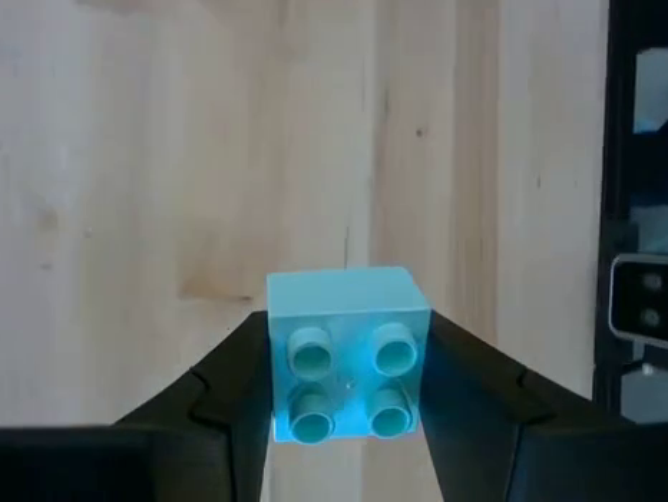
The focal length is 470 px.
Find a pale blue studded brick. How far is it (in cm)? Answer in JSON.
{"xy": [350, 314], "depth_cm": 8.8}
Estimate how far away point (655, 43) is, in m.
0.27
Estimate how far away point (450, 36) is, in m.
0.23
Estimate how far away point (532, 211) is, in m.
0.25
